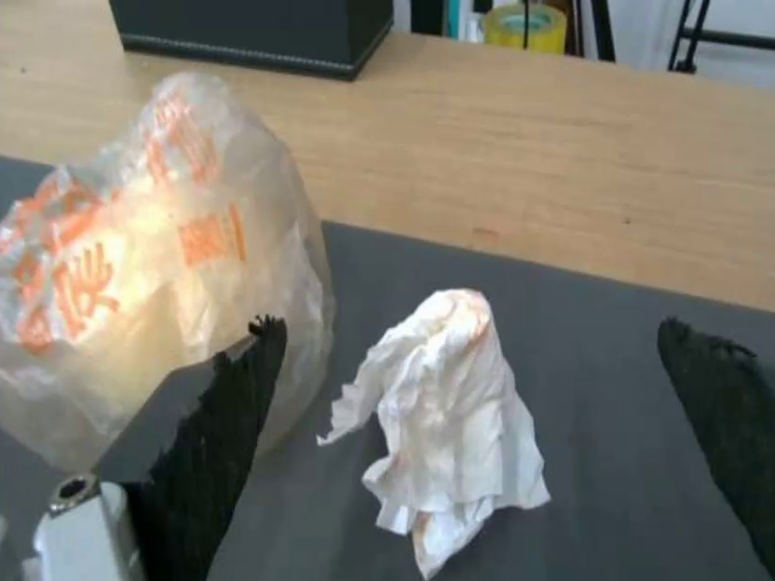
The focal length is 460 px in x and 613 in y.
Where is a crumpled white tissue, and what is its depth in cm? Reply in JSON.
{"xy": [449, 420], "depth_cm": 12.4}
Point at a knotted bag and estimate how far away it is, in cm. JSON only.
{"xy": [147, 271], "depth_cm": 11.5}
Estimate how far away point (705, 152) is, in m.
0.289
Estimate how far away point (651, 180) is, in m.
0.263
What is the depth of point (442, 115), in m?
0.301
